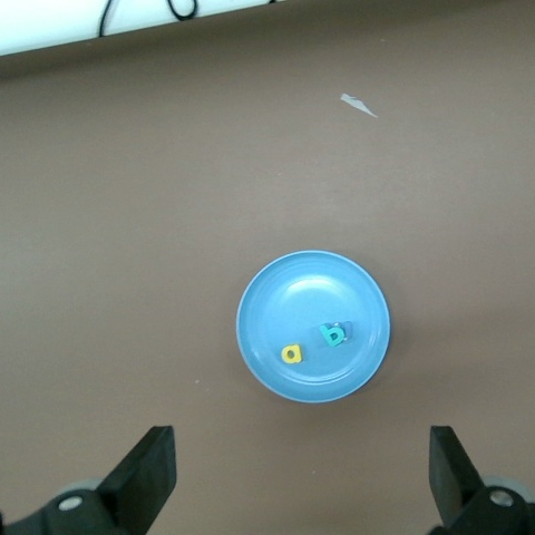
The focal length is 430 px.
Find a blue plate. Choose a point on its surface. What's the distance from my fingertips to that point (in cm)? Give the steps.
Where the fingertips would meet: pixel (304, 435), depth ≈ 16.4 cm
Blue plate: pixel (307, 290), depth ≈ 56.9 cm
Forward = object depth − fingertip depth = 56.9 − 16.4 = 40.5 cm
Right of the fingertips ≈ -2.1 cm
Down from the fingertips ≈ -3.9 cm
Straight-line distance = √(forward² + right² + down²) = √(40.5² + (-2.1)² + (-3.9)²) = 40.7 cm
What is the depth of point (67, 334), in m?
0.597
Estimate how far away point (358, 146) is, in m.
0.566
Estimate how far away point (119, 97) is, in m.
0.580
